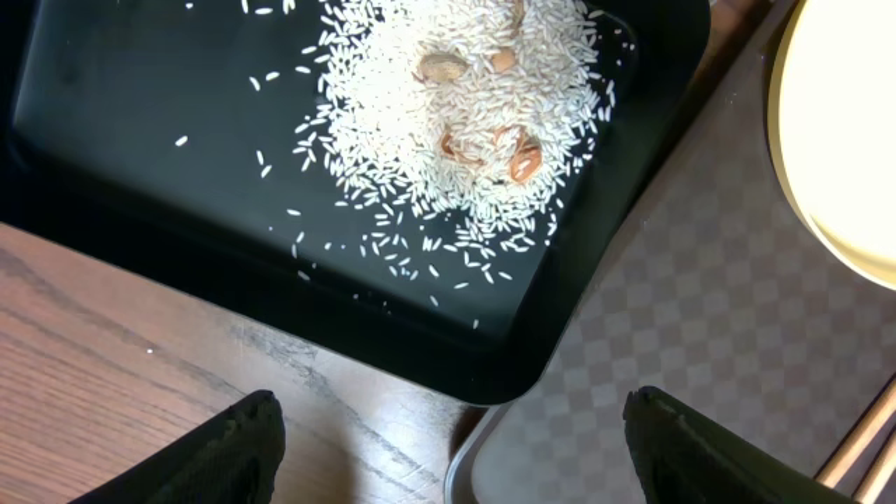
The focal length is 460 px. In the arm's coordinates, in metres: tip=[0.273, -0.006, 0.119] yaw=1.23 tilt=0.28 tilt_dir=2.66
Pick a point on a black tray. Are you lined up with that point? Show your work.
Black tray: pixel (142, 67)
Where the gripper would land: (439, 276)
Gap right in the image ~ -0.131 m
Gap up in the image ~ 0.094 m
Image right, in the arm's axes = (cos(yaw), sin(yaw)) = (cos(1.23), sin(1.23)) = (0.334, 0.942)
Image up, in the arm's axes = (-sin(yaw), cos(yaw)) = (-0.942, 0.334)
Move = gap right * image right + gap up * image up = -0.131 * (0.334, 0.942) + 0.094 * (-0.942, 0.334) = (-0.132, -0.092) m
New position = tip + move = (0.273, -0.006) + (-0.132, -0.092) = (0.141, -0.098) m
Length of the move = sqrt((-0.132)**2 + (-0.092)**2) = 0.161 m
Lined up (within 0.02 m)? 0.161 >= 0.02, so no
